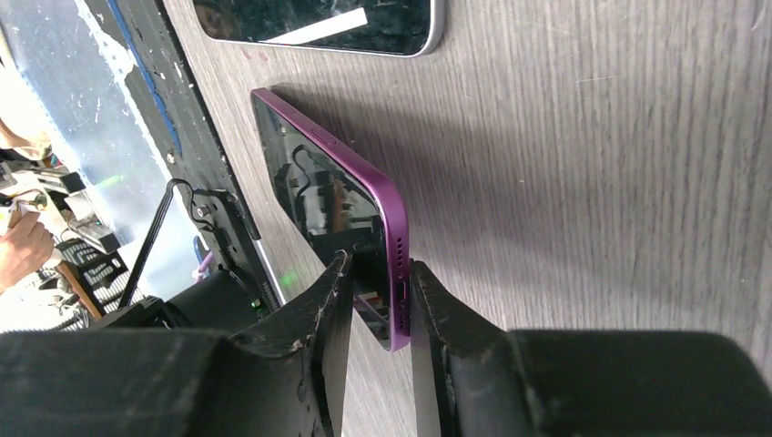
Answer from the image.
Prompt: What distance is the purple phone from the robot's fingertips in centimetres? Tell me briefly.
Response: approx 2.9 cm

